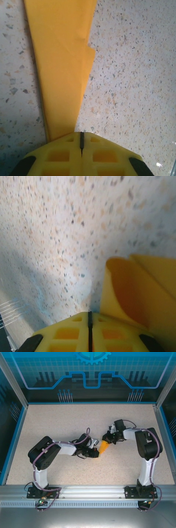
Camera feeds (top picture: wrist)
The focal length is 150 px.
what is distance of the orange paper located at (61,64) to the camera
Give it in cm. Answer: 7.9 cm.
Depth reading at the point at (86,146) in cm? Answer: 7.1 cm.
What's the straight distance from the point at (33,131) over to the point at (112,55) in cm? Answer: 8.3 cm.
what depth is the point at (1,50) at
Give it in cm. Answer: 6.3 cm.
